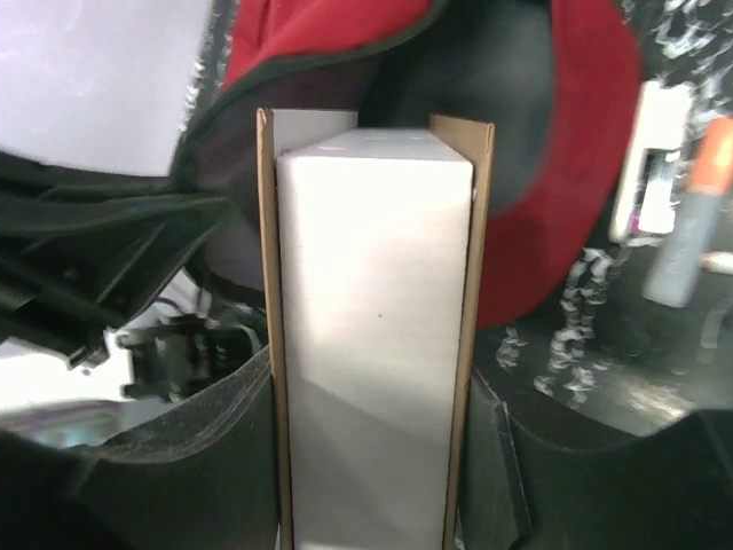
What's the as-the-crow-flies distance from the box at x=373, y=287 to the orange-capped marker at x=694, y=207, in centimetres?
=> 29
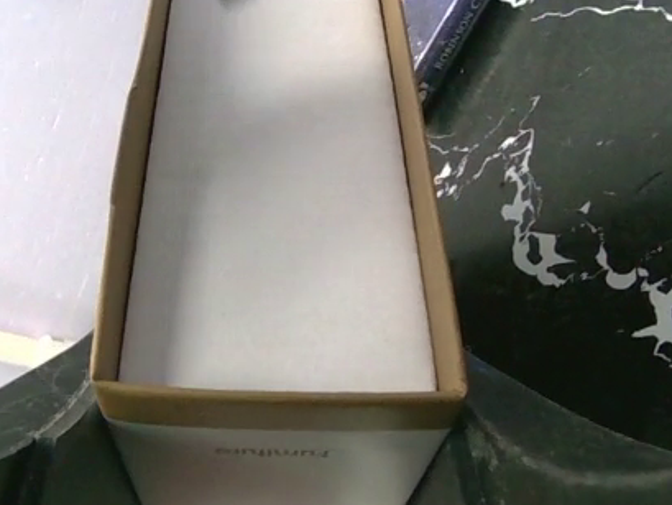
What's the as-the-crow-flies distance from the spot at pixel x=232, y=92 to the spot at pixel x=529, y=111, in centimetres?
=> 18
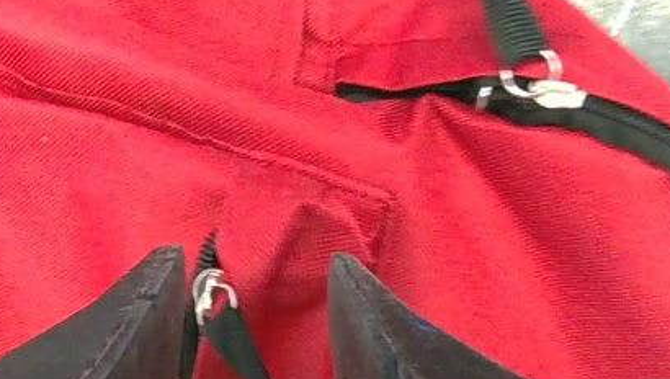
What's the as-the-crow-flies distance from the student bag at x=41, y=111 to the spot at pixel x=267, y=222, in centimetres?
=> 7
